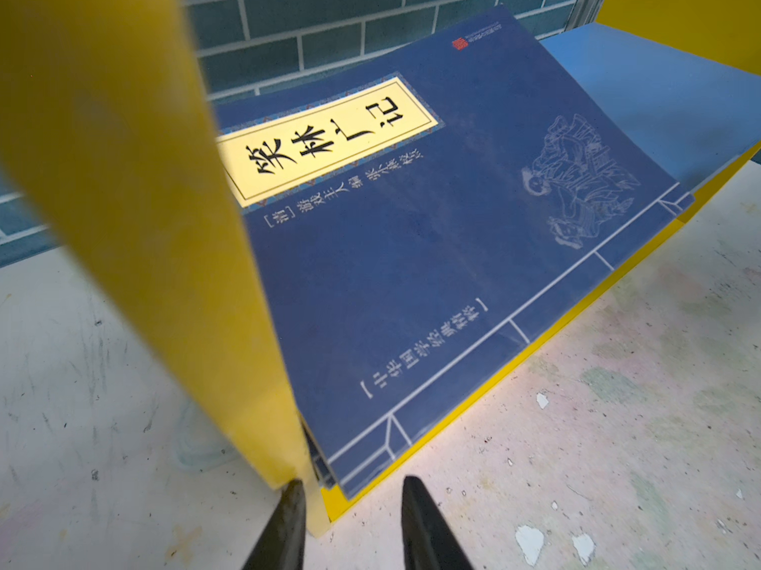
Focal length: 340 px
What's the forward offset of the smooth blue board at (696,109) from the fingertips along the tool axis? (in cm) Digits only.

23.8

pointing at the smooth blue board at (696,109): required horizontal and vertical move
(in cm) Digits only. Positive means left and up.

(-27.8, 9.2)

